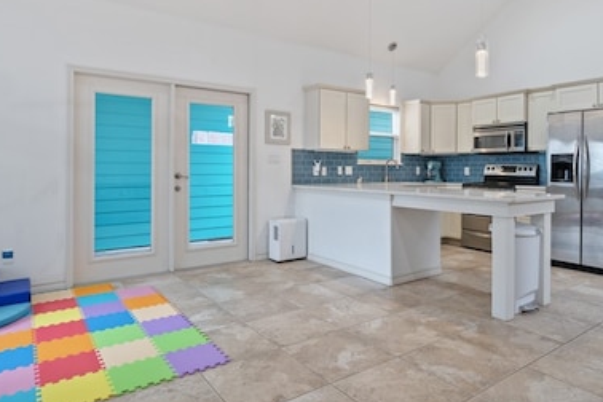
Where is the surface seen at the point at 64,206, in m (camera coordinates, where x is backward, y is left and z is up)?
(-3.95, 2.25, -0.03)

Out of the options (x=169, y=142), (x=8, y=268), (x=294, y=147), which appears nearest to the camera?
(x=8, y=268)

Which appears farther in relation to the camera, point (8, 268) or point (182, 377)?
point (8, 268)

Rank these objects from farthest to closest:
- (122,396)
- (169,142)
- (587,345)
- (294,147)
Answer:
(294,147)
(169,142)
(587,345)
(122,396)

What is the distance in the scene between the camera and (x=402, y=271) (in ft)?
13.0

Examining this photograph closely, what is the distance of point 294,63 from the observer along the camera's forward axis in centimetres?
526

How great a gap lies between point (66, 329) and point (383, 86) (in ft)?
16.8

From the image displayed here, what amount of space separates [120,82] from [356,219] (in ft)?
9.38

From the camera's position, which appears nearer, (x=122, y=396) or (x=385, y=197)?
(x=122, y=396)

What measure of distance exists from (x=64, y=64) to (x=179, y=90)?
1103 millimetres

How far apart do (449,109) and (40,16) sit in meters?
5.42

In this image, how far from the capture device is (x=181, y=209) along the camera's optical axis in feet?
15.2

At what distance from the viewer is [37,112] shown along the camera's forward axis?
12.4 ft

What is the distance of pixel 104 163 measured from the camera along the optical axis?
13.8ft

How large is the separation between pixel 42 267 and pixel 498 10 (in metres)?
6.69

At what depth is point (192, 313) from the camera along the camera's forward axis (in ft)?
10.8

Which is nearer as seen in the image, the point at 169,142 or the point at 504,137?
the point at 169,142

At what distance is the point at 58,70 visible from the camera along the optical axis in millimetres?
3840

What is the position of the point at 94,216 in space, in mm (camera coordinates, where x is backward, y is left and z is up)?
(-4195, 2084, -133)

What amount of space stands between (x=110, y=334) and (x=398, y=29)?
506 cm

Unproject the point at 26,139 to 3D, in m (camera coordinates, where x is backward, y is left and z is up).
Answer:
(-3.74, 2.49, 0.58)

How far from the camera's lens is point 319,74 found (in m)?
5.50

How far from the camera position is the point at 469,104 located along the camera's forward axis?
604cm
